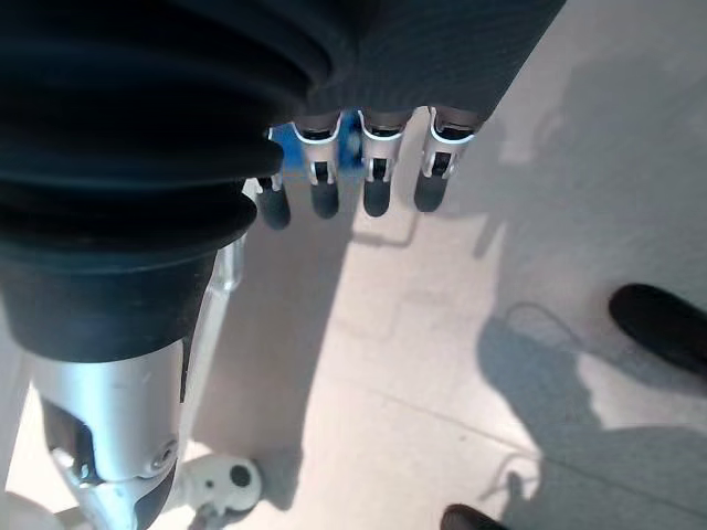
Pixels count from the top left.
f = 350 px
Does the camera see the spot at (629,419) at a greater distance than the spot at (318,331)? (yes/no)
no

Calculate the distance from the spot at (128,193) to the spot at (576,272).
Roughly 22.8 inches in a straight line.

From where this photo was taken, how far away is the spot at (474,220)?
I'd estimate 22.4 inches.

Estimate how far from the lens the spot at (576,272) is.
Maybe 19.7 inches.

